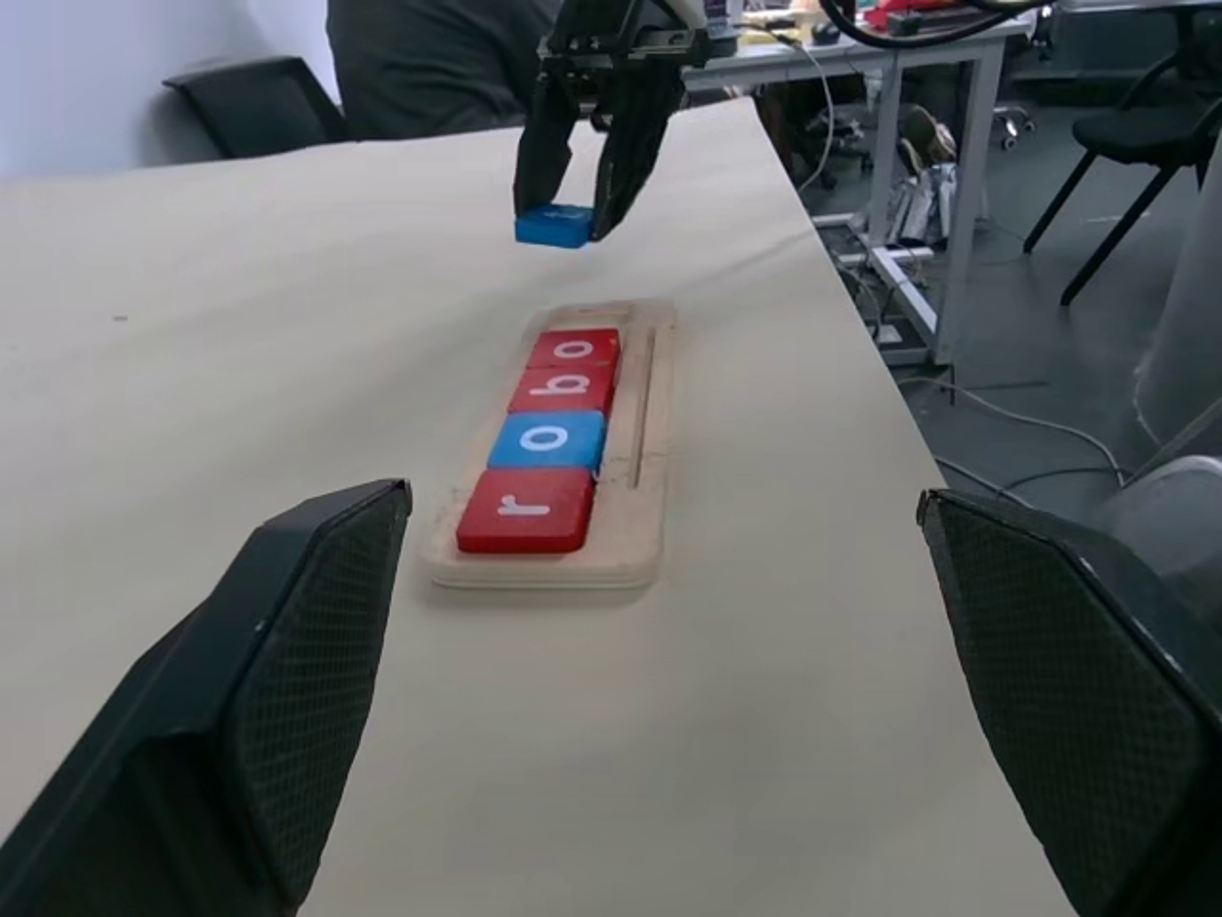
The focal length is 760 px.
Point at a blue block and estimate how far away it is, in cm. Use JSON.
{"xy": [558, 224], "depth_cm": 32.9}
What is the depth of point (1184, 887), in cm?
6.0
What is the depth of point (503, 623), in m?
0.186
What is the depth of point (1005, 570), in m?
0.082
